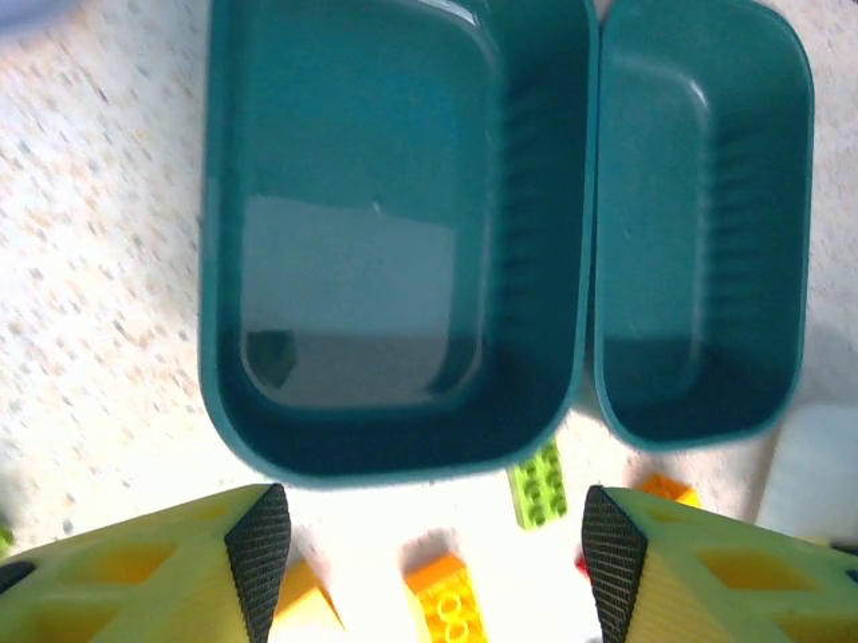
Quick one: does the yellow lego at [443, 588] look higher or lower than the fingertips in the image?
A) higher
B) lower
B)
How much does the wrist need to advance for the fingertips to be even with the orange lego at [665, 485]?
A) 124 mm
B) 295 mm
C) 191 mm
C)
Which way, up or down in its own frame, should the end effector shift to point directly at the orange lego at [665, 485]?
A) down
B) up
A)
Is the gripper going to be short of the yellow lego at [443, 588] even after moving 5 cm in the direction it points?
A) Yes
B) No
A)
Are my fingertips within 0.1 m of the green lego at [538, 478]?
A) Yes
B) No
B)
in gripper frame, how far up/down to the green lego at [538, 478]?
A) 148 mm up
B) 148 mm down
B)
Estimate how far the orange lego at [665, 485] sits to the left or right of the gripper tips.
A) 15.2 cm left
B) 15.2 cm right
B)
